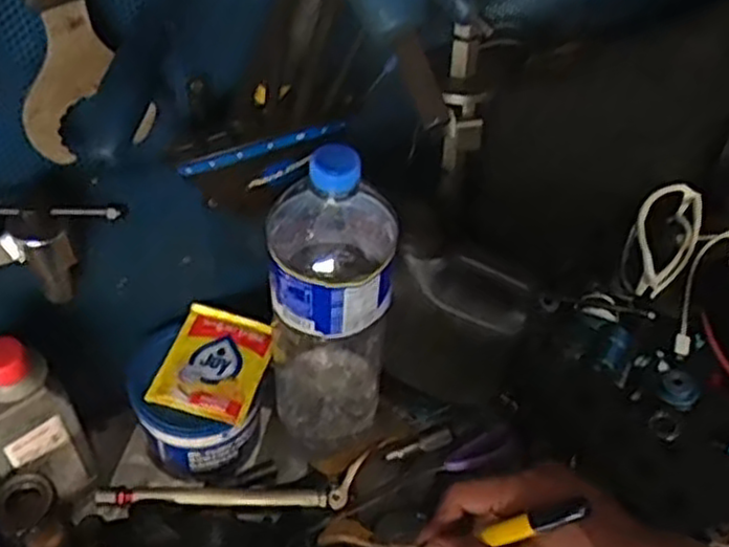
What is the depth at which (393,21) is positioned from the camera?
26.9 cm

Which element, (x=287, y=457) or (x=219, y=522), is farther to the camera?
(x=287, y=457)

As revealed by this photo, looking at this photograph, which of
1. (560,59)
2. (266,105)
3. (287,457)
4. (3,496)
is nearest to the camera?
(266,105)

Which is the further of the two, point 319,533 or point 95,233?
point 319,533

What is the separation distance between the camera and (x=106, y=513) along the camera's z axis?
60.6cm

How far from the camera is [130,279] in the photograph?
58.8 centimetres

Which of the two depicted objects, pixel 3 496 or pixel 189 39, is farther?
pixel 3 496

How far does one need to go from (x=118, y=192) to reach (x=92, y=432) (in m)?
0.249

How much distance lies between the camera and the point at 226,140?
0.494 meters

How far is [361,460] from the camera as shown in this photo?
650mm

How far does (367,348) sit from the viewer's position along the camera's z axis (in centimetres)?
69.3

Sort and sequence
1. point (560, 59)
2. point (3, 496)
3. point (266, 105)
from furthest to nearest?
point (560, 59)
point (3, 496)
point (266, 105)

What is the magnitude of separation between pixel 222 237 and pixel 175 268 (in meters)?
0.046

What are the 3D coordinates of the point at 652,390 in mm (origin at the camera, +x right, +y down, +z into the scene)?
(246, 100, 656)

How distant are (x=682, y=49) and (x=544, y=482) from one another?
1.460 feet

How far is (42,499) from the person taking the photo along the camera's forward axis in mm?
540

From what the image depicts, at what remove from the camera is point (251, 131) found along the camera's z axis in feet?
1.597

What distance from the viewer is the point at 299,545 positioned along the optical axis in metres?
0.588

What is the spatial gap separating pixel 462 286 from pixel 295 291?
136mm

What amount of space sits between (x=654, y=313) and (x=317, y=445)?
1.085 ft

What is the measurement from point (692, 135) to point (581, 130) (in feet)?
0.467

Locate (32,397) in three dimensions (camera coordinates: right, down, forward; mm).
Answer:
(-226, 84, 521)

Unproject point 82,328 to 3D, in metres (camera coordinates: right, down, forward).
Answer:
(-0.225, 0.044, 0.611)
